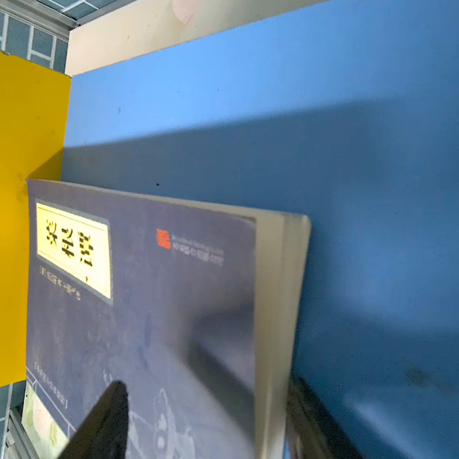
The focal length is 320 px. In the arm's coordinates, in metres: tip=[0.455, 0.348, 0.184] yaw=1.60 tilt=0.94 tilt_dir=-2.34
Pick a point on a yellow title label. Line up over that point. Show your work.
Yellow title label: pixel (75, 248)
Spot straight below the gripper: (207, 393)
Gap right in the image ≈ -0.089 m
Gap up in the image ≈ 0.045 m
Image right, in the arm's axes = (cos(yaw), sin(yaw)) = (cos(1.60), sin(1.60)) = (-0.029, 1.000)
Image up, in the arm's axes = (-sin(yaw), cos(yaw)) = (-1.000, -0.029)
Move = gap right × image right + gap up × image up = -0.089 × (-0.029, 1.000) + 0.045 × (-1.000, -0.029) = (-0.042, -0.090) m
Goal = tip + move = (0.455, 0.348) + (-0.042, -0.090) = (0.413, 0.258) m
Length of the move = √((-0.042)² + (-0.090)²) = 0.099 m
Lined up already (within 0.02 m)? 0.099 ≥ 0.02, so no
